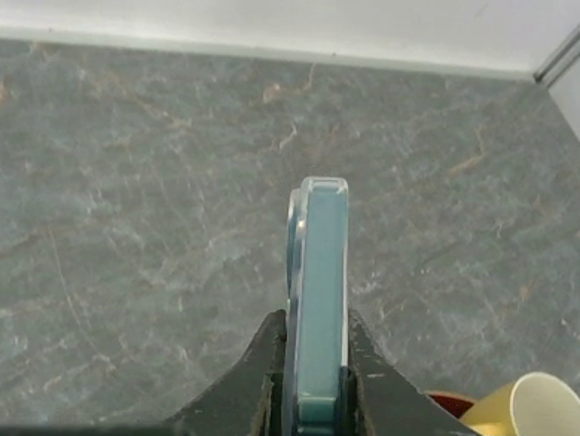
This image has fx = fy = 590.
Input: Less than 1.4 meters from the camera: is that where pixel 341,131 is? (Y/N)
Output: Y
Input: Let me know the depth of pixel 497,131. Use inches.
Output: 30.8 inches
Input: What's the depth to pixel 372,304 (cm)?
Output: 54.7 centimeters
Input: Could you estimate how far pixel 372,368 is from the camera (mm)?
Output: 104 millimeters
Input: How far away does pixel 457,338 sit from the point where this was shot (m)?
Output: 0.562 meters
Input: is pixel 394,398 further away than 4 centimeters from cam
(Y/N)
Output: Y
